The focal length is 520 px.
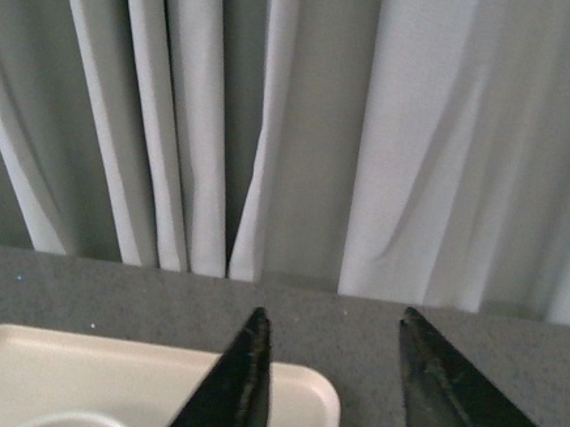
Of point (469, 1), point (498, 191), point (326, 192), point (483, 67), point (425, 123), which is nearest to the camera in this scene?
point (469, 1)

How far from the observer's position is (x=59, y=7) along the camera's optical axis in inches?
16.35

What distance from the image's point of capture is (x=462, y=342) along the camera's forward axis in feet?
1.441

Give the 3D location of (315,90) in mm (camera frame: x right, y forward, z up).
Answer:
(24, 398, 94)

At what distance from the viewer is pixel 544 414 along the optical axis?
0.382 meters

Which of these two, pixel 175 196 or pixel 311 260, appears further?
pixel 311 260

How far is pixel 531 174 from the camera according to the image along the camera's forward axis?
0.395 metres

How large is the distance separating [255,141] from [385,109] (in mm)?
114

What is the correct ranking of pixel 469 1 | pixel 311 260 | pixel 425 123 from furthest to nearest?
pixel 311 260
pixel 425 123
pixel 469 1

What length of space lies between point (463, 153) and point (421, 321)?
293mm

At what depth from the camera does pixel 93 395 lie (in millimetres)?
392

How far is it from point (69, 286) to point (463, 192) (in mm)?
368

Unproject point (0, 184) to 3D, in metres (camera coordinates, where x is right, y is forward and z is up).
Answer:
(-0.293, 0.536, 0.030)

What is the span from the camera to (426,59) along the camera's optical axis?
0.328 m

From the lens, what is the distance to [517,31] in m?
0.316

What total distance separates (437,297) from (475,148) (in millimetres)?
158

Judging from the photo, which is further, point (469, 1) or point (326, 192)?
point (326, 192)

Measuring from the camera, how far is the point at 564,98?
1.185 ft

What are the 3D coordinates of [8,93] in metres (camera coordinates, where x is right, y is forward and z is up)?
(-0.232, 0.435, 0.101)

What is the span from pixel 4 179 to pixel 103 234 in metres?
0.113

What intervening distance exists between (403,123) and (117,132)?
0.766 feet

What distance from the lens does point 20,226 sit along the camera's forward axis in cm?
56.1

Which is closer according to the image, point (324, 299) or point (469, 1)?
point (469, 1)
